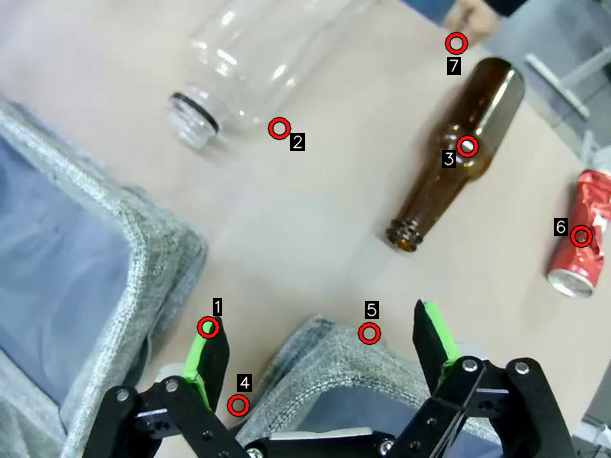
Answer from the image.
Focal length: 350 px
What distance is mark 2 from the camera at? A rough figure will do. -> Roughly 26cm
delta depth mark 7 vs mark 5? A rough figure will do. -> Roughly 4cm
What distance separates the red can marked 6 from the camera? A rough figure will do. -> Roughly 25cm
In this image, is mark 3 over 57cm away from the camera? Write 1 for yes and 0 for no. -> 0
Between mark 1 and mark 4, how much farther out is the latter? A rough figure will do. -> Roughly 11cm
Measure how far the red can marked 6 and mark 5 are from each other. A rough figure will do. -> Roughly 22cm
